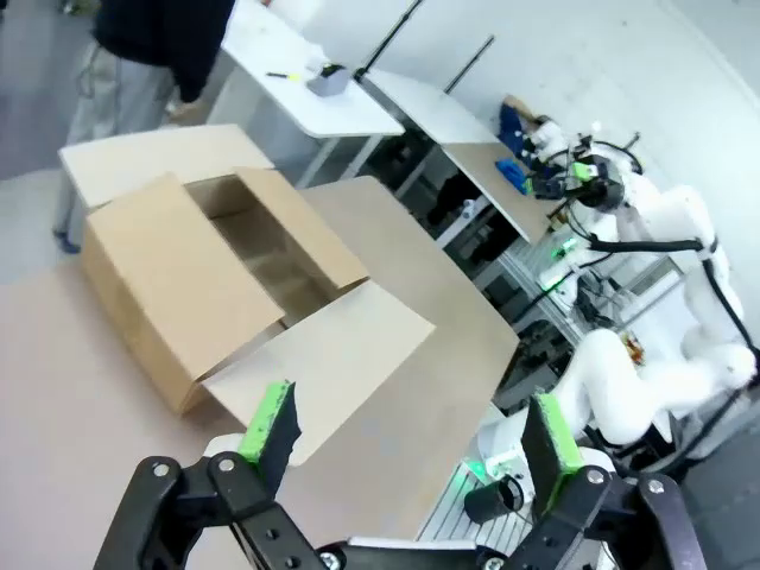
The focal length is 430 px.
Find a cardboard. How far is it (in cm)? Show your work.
Location: (347, 349)
Edges: (292, 329), (364, 401)
Size in the image = √((364 - 292)² + (401 - 329)²) = 102 px
Physical size ≈ 12.4 cm
Depth = focal length · physical size / size in the image = 430 · 12.4 / 102 = 52.3 cm
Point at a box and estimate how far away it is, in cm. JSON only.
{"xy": [204, 266], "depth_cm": 45.3}
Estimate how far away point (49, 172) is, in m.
1.350
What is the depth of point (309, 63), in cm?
143.9
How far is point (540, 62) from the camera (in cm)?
256.6
